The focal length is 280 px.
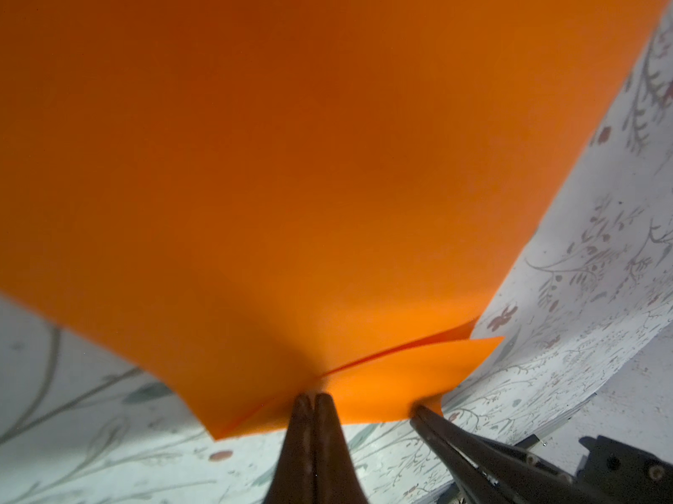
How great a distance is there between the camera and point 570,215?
0.113 m

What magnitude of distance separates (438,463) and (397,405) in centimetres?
18.5

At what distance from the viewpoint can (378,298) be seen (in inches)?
3.29

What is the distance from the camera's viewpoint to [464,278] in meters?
0.101

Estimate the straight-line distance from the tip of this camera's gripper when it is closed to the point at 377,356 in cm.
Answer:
2.8

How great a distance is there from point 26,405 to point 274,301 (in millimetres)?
51

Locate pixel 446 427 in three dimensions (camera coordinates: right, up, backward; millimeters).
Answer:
(51, -77, -137)

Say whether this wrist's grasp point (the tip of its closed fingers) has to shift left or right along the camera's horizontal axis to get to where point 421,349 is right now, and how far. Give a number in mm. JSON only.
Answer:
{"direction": "right", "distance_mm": 42}

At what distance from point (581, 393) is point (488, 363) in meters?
0.456

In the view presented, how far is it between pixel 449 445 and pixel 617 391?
65.1 cm

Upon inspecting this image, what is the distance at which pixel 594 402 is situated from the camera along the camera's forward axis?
59.1 cm

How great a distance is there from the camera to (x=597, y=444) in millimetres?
159

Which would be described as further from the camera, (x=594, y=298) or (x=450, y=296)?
(x=594, y=298)

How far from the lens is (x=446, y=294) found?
10.1 centimetres

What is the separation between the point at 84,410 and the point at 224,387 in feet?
0.096

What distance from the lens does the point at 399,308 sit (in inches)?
3.62

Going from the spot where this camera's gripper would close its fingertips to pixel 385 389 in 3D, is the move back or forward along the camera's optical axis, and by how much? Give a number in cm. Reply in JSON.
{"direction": "forward", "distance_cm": 2.6}

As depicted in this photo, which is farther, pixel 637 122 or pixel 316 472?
pixel 637 122

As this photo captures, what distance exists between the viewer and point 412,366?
120 millimetres

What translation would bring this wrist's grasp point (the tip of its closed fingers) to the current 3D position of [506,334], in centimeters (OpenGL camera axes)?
(9.6, 1.0, -6.0)

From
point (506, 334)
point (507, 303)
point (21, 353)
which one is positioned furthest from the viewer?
point (506, 334)

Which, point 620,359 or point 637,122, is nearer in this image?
point 637,122

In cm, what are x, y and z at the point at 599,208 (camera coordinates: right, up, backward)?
(10.6, 1.6, -12.3)

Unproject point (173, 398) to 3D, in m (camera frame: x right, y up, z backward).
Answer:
(-0.040, -0.034, -0.067)

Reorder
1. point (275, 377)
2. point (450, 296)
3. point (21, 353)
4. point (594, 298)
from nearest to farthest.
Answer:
point (21, 353), point (275, 377), point (450, 296), point (594, 298)

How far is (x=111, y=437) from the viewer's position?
0.064 metres

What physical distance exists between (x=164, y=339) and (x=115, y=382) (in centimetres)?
1.4
